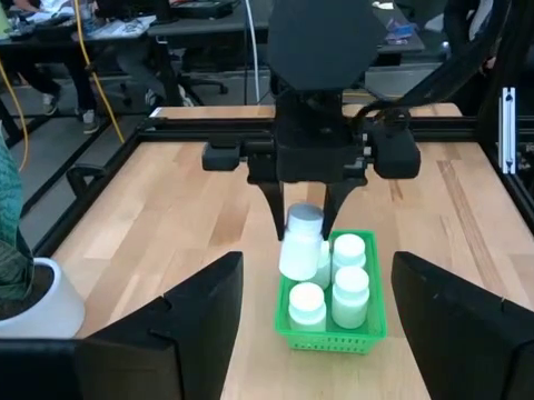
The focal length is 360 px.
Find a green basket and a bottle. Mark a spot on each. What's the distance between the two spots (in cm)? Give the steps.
Green basket: at (345, 340), depth ~ 37.3 cm
Bottle: at (350, 288), depth ~ 38.0 cm
Offset across the image ~ 5.3 cm
Depth offset = 38.0 - 37.3 = 0.7 cm
Straight-line distance = sqrt(offset across the image**2 + depth offset**2) = sqrt(5.3**2 + 0.7**2) = 5.3 cm
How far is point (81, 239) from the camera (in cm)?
57.9
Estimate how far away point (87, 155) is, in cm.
268.4
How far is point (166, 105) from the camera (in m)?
2.559
